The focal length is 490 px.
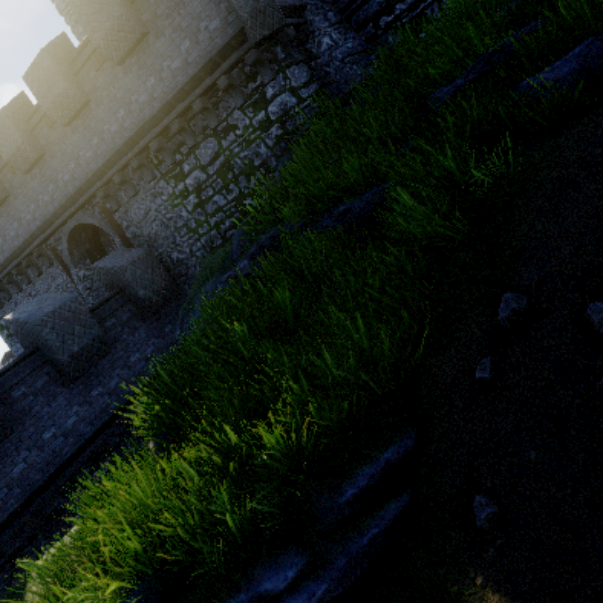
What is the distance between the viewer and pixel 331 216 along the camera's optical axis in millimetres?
8411

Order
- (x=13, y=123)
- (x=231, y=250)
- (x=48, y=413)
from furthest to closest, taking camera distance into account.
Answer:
1. (x=13, y=123)
2. (x=48, y=413)
3. (x=231, y=250)

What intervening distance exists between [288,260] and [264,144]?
5.28 metres

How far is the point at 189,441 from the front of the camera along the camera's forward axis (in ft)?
20.1

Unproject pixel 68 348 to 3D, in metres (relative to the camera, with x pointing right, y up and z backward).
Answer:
(-5.73, -1.11, -11.77)

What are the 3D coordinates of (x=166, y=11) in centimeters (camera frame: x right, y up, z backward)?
(-324, 698, -1066)

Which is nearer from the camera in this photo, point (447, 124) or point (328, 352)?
point (328, 352)

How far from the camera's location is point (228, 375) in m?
6.79

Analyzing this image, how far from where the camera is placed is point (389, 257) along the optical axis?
6856 millimetres

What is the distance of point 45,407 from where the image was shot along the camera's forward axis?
37.7ft

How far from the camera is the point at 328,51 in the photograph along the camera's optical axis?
11815 millimetres

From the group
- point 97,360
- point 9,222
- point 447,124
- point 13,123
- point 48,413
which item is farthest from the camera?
point 9,222

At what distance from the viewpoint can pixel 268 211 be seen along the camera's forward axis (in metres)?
9.85

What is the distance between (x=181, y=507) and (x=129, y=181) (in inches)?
449

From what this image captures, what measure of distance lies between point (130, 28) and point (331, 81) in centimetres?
516

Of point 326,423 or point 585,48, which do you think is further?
point 585,48

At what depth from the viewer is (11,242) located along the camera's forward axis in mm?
17680

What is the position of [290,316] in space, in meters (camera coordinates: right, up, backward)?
(-0.18, -0.17, -7.03)

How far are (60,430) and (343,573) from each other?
29.7 ft

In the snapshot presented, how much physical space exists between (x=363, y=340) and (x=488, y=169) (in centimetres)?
285

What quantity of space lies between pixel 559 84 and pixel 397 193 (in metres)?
2.54

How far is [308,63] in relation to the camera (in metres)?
11.7

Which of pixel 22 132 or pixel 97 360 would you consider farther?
pixel 22 132
